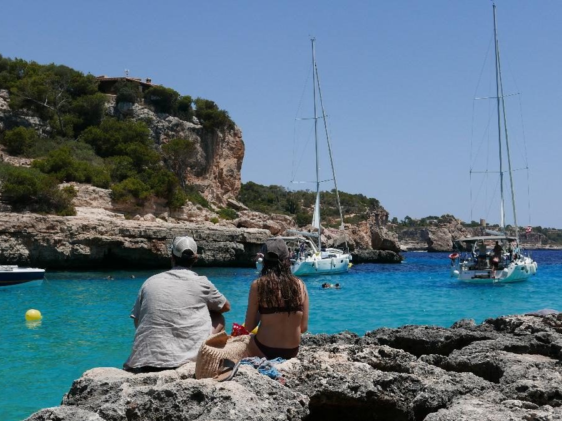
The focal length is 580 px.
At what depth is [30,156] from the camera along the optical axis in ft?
119

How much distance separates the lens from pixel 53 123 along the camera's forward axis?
41931mm

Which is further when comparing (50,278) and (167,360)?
(50,278)

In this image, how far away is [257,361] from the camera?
4.22m

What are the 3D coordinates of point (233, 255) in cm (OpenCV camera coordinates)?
(-286, 270, 3482)

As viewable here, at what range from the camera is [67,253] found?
28.9 m

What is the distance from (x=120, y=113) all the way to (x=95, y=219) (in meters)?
17.6

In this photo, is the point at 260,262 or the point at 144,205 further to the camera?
the point at 144,205

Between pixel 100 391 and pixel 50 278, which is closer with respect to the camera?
pixel 100 391

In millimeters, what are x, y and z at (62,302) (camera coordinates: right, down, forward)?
(-6879, 2889, 18311)

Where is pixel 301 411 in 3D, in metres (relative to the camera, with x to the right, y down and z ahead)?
(0.13, 1.27, 3.63)

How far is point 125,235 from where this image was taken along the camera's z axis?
98.9ft

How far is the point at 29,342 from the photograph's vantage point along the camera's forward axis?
11470 millimetres

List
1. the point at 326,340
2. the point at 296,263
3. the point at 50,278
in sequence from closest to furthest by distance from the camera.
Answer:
1. the point at 326,340
2. the point at 50,278
3. the point at 296,263

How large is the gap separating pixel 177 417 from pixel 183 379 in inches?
19.2

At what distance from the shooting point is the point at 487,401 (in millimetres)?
3770

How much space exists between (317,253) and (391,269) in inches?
421

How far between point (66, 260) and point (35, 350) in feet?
64.5

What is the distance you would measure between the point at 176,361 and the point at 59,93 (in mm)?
44680

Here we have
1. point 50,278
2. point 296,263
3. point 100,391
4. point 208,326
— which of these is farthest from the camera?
point 296,263

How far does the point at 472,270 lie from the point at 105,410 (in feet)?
82.0

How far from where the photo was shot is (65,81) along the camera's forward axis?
46.9m

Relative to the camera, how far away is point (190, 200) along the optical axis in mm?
39018
